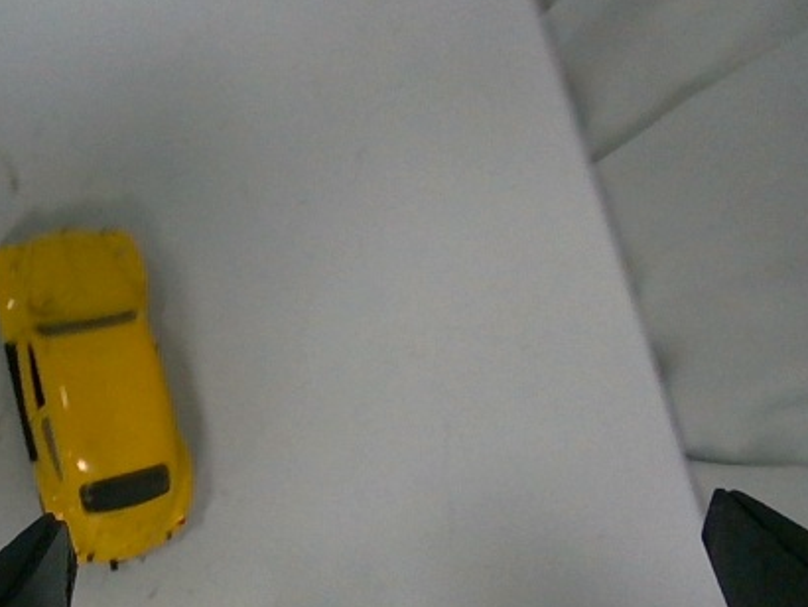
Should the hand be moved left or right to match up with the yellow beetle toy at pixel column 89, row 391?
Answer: I'm going with left.
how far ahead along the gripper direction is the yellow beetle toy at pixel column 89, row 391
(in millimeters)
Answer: Looks like 104 mm.
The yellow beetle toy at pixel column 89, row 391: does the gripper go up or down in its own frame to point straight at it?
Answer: Go down.
